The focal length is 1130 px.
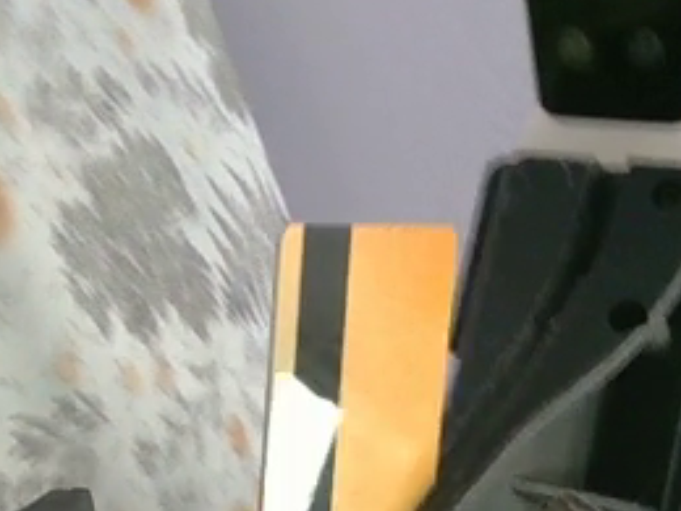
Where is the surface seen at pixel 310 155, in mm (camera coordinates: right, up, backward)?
(-21, 66, -777)

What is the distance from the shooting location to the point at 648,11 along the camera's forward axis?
26.9 cm

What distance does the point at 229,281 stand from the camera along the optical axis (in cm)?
60.4

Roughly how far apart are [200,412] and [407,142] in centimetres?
31.0

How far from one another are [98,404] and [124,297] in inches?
2.49

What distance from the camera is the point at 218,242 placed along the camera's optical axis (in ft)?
1.986

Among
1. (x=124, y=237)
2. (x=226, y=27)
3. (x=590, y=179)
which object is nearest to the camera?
(x=590, y=179)

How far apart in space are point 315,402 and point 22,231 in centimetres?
29.2

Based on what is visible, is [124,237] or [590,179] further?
[124,237]

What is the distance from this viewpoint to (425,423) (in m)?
0.182

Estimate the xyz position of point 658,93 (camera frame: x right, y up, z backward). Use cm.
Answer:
(7.7, 3.9, -27.8)

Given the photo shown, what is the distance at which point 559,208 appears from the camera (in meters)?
0.258

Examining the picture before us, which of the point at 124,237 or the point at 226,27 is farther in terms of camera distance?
the point at 226,27

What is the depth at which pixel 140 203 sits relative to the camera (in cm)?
52.9

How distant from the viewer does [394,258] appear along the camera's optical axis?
16.8 cm

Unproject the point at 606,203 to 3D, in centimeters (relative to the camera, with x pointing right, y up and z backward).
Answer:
(6.1, 1.1, -26.1)

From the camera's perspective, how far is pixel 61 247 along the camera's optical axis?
1.474 ft

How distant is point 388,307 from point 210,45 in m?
0.554

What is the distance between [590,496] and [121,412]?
0.257 meters

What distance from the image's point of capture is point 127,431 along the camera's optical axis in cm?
44.7

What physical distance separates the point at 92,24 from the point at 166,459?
0.214m

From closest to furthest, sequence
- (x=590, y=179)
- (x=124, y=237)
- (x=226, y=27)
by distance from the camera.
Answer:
(x=590, y=179) → (x=124, y=237) → (x=226, y=27)
